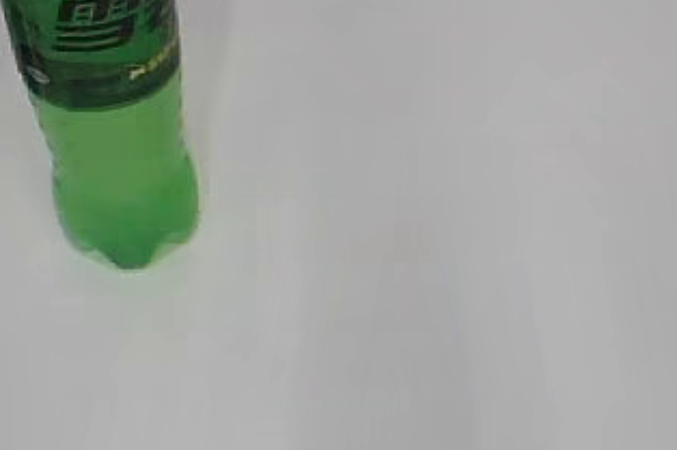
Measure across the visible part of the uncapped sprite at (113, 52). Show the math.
Real span ≈ 5.5 cm
Opposite edges: (19, 63), (179, 45)
Apparent span = sqrt((179 - 19)^2 + (63 - 45)^2) = 161 px
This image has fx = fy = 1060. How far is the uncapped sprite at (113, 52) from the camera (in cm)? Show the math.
Depth = focal length * real span / apparent span = 1060 * 5.5 / 161 = 36.2 cm
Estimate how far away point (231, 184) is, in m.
0.463
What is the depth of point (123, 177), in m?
0.398
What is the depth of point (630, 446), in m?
0.378
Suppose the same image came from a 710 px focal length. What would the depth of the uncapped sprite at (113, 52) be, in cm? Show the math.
Depth = focal length * real span / apparent span = 710 * 5.5 / 161 = 24.3 cm
